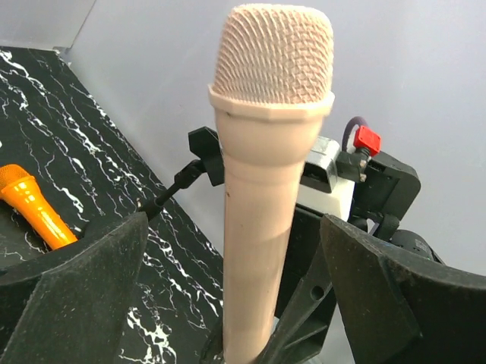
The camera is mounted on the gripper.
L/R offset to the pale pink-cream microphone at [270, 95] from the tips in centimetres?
1.4 cm right
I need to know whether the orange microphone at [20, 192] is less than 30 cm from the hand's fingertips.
no
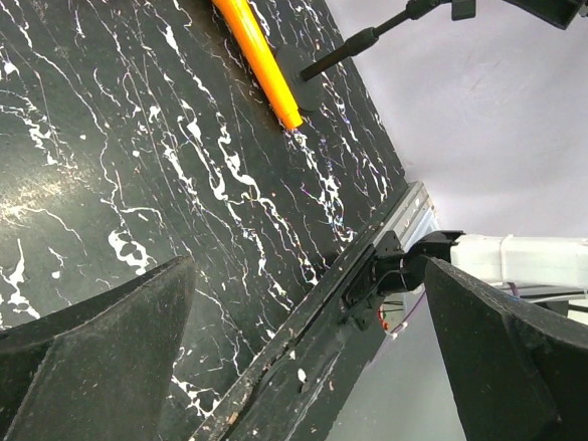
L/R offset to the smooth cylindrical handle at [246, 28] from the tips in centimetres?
8.6 cm left
